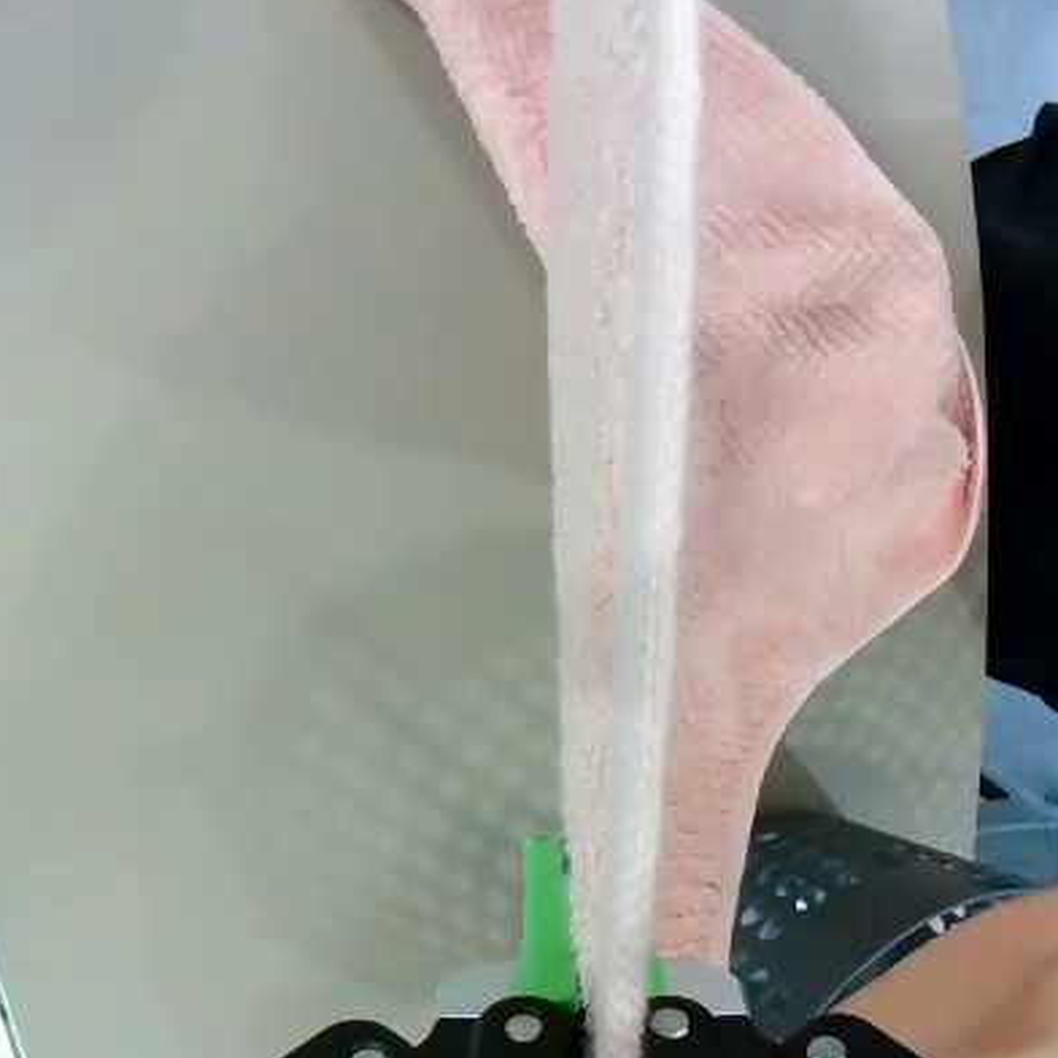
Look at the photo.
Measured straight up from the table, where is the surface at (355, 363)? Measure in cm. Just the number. 0.0
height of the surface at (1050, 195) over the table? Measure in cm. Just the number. 2.6
